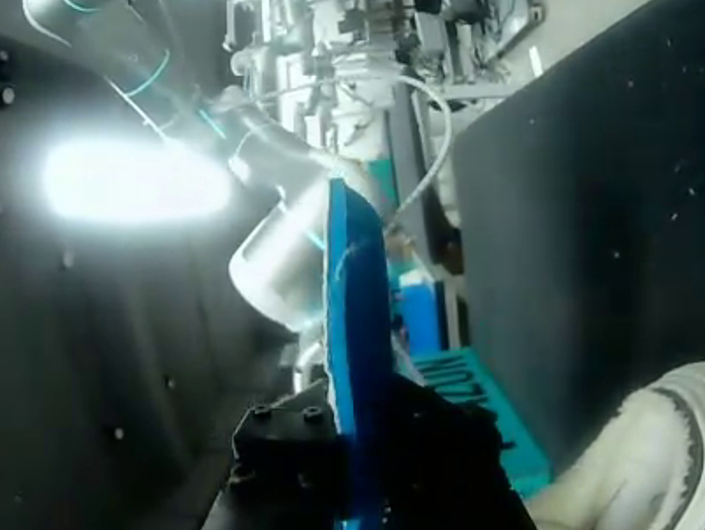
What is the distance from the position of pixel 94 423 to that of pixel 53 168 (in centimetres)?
193.1

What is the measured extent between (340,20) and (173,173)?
2.132 metres

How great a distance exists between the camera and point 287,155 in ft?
1.350

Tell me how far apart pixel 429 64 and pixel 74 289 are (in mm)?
3554

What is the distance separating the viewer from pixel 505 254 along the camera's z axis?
0.437 meters

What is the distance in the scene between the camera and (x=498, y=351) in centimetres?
51.0

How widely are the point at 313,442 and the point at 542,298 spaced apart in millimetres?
324

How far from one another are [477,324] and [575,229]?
400 millimetres

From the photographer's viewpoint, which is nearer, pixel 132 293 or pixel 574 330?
pixel 574 330

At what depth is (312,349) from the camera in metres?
0.325

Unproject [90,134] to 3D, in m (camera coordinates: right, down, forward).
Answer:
(-2.165, -1.022, 2.357)

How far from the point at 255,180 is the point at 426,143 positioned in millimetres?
867

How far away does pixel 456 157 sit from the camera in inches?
24.43

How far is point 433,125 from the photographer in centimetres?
120.3

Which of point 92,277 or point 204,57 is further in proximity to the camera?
point 204,57

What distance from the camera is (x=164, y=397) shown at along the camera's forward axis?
3097 mm

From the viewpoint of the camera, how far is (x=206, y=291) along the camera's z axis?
4.374 metres

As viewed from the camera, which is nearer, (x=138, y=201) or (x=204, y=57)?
(x=138, y=201)

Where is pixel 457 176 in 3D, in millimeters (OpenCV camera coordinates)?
(187, -155, 629)

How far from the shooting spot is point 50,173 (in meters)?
1.981

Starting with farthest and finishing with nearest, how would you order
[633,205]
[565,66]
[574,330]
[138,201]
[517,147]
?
1. [138,201]
2. [517,147]
3. [574,330]
4. [565,66]
5. [633,205]

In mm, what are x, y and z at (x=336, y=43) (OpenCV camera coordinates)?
(-163, -2083, 3067)

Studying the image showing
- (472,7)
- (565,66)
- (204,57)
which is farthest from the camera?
(204,57)
